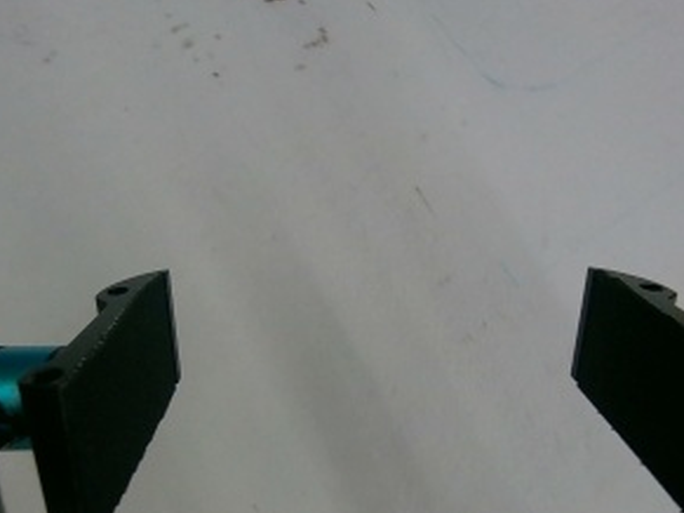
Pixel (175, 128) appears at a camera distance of 243 millimetres.
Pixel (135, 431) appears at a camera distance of 81 millimetres.
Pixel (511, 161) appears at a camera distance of 254 millimetres.
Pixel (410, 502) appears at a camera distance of 214 millimetres.
